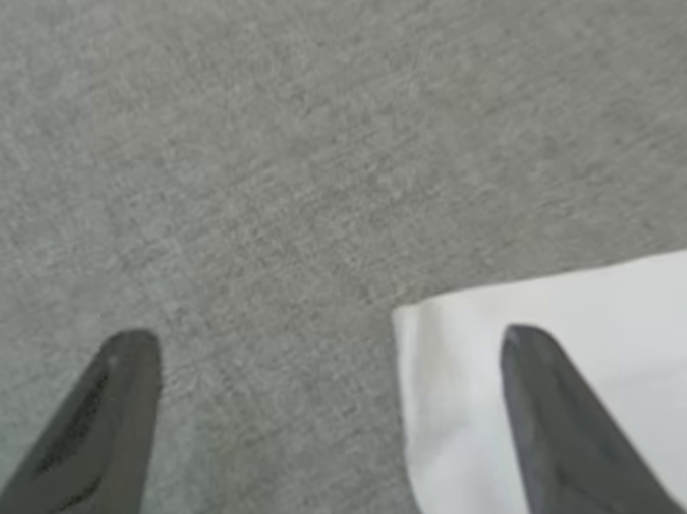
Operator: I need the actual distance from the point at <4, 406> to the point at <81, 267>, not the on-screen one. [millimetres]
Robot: 22 millimetres.
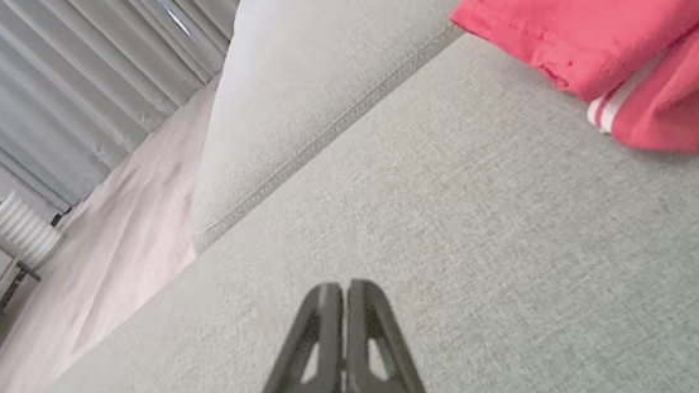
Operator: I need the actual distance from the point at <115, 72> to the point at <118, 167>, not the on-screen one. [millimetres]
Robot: 573 millimetres.
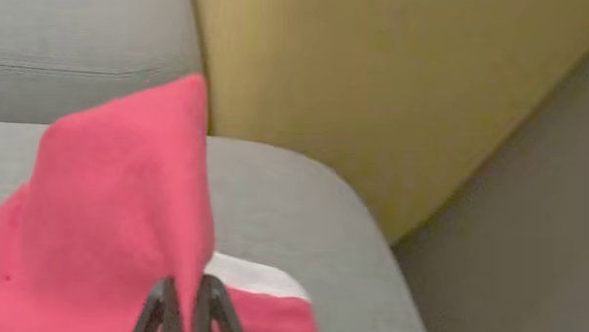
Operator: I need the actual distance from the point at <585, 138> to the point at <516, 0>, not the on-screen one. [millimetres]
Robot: 147 millimetres.
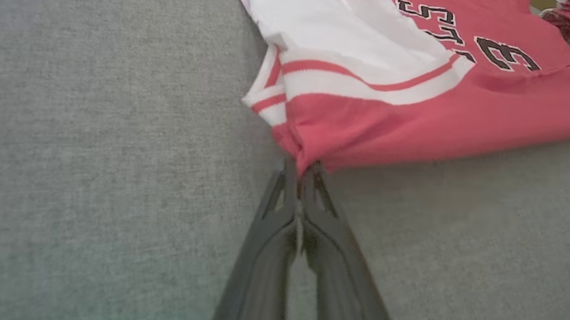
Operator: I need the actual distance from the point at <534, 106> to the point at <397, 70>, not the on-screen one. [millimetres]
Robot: 126 millimetres.
